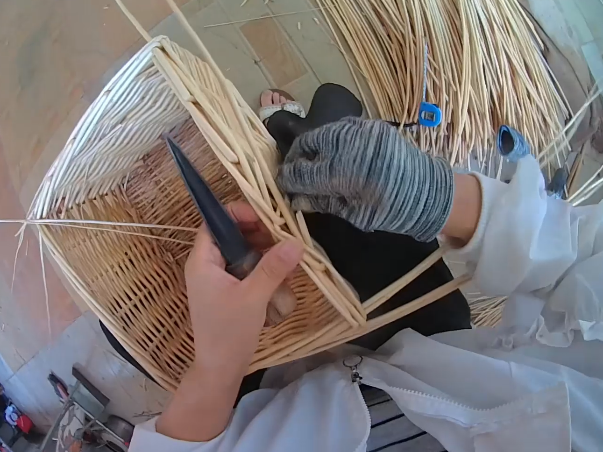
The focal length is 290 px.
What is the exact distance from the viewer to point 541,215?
147 mm

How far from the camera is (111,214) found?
1.114ft

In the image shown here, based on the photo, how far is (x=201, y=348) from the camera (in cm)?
17.9

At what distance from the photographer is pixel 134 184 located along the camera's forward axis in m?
0.38

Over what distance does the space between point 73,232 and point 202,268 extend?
0.750 feet

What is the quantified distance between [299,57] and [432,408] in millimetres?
732

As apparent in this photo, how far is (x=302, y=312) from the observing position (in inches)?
11.02

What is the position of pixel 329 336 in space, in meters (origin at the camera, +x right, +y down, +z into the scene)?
(0.023, 0.092, 0.227)

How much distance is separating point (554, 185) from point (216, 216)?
2.412 ft

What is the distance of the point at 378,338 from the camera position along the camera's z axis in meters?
0.29

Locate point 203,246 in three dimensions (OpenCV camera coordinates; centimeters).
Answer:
(-6.8, 1.4, 19.0)

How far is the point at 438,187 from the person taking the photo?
0.16m

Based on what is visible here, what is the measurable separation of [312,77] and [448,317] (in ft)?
1.98

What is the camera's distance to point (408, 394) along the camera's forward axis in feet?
0.60

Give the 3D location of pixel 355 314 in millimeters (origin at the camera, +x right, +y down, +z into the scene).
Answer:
(44, 71, 220)

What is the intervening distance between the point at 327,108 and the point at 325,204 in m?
0.26

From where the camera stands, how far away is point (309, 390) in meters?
0.25
